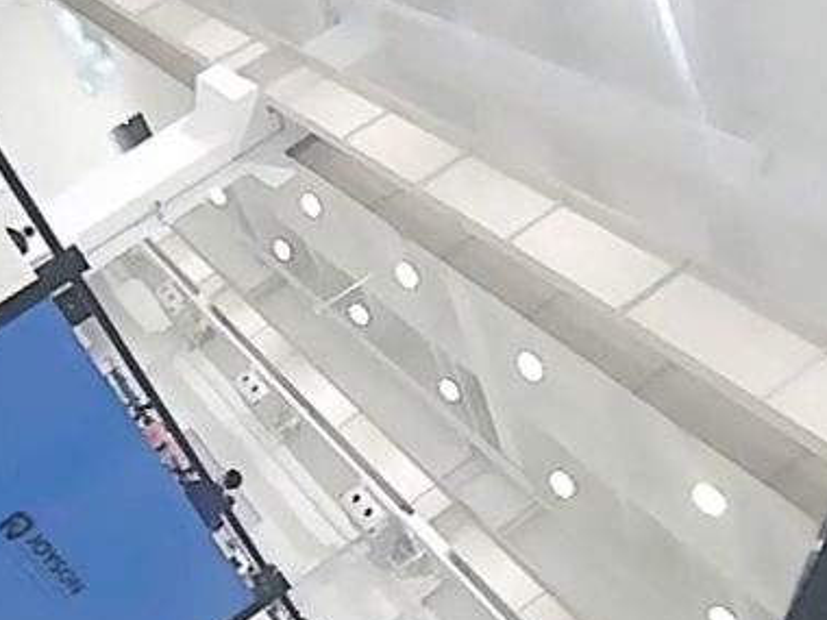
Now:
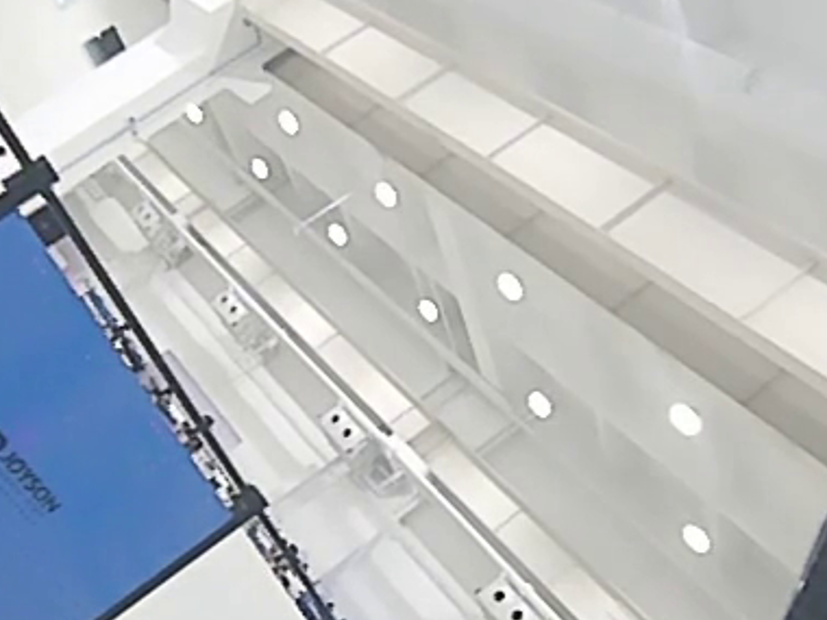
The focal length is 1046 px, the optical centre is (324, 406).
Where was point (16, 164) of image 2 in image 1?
[46, 249]
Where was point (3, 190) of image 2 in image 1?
[35, 278]
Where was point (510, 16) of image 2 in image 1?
[528, 102]
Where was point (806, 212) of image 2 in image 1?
[826, 292]
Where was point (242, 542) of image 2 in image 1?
out of view
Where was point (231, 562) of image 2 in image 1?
out of view
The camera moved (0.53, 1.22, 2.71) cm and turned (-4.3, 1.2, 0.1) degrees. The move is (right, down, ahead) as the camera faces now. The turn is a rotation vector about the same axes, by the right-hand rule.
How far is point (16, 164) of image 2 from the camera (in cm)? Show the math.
In image 1: (46, 249)
Lens distortion: small
Corrected for the turn = (46, 249) rotated by (4.3, -1.2, -0.1) degrees = (18, 167)
Shift in y = 167 − 164 = 3 px, too small to triangulate
Depth by eye ≈ 251.1 cm
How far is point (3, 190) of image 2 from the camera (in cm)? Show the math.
In image 1: (35, 278)
Lens distortion: small
Corrected for the turn = (35, 278) rotated by (4.3, -1.2, -0.1) degrees = (7, 197)
Shift in y = 197 − 190 = 7 px, too small to triangulate
Depth by eye ≈ 253.2 cm
